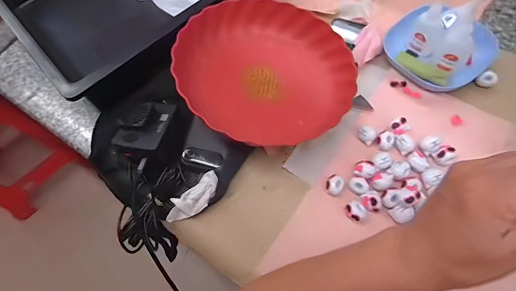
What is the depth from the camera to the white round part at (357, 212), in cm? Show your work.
Edge pixels: (348, 202), (363, 220)
Actual size across the view ≈ 2.8 cm
Size in pixels = √((363 - 348)² + (220 - 202)²) = 23 px
Focal length ≈ 330 px
Depth = focal length × actual size / size in pixels = 330 × 2.8 / 23 = 40.2 cm
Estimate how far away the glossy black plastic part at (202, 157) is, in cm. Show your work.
Edge pixels: (181, 155), (222, 162)
Actual size across the view ≈ 5.7 cm
Size in pixels = √((222 - 181)² + (162 - 155)²) = 42 px
Depth = focal length × actual size / size in pixels = 330 × 5.7 / 42 = 44.8 cm
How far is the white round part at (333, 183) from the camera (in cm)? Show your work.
Edge pixels: (335, 173), (335, 196)
Actual size across the view ≈ 2.9 cm
Size in pixels = 196 - 173 = 23 px
Depth = focal length × actual size / size in pixels = 330 × 2.9 / 23 = 41.6 cm
